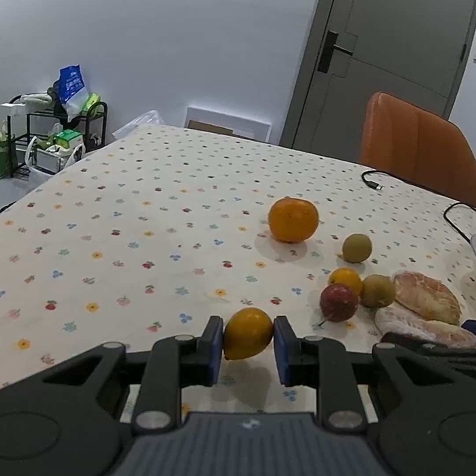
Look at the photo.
the small orange fruit located at 294,219 camera distance (m)	0.267
the small orange fruit located at 294,219 est. width (m)	0.043
